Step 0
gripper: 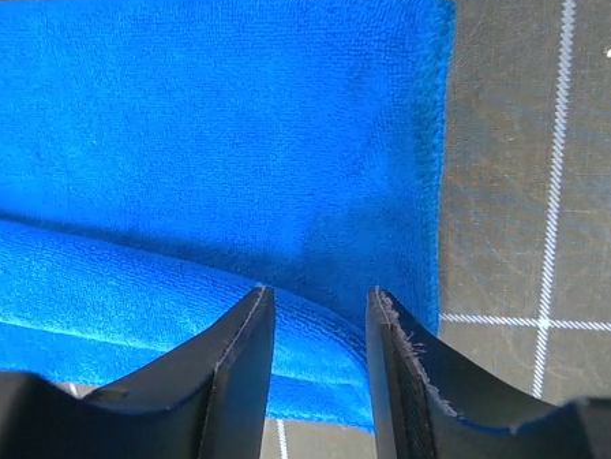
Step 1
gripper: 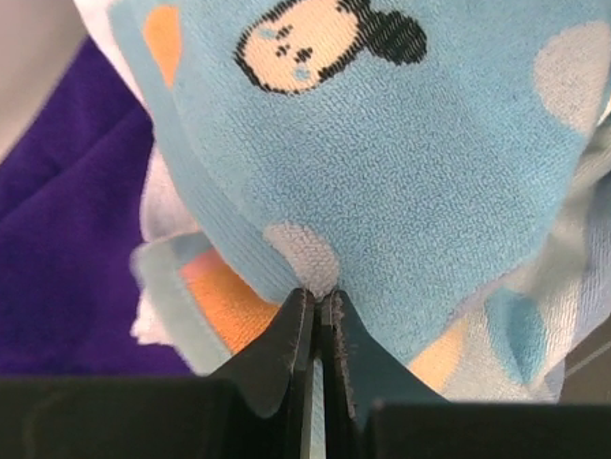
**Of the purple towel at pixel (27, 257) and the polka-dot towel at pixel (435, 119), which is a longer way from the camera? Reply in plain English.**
Ranking the purple towel at pixel (27, 257) and the polka-dot towel at pixel (435, 119) by depth, the farther comes out as the purple towel.

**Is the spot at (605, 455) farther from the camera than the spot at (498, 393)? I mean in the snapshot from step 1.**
no

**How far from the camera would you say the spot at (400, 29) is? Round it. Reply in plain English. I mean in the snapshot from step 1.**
The spot at (400, 29) is at a depth of 15 cm.

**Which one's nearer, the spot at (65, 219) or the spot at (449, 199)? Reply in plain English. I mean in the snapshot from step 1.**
Between the spot at (65, 219) and the spot at (449, 199), the lens is nearest to the spot at (449, 199).

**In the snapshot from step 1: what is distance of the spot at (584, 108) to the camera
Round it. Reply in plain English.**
The photo places the spot at (584, 108) at a depth of 16 cm.

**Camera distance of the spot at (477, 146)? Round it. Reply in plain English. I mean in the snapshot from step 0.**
The scene depth at the spot at (477, 146) is 17 cm.

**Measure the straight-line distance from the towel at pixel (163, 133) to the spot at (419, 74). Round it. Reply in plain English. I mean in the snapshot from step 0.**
The spot at (419, 74) lies at a distance from the towel at pixel (163, 133) of about 9 cm.

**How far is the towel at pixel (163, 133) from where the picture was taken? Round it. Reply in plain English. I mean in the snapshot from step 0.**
The towel at pixel (163, 133) has a depth from the camera of 19 cm.

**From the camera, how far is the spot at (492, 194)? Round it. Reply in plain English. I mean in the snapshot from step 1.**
Along the camera's viewing axis, the spot at (492, 194) is 15 cm out.

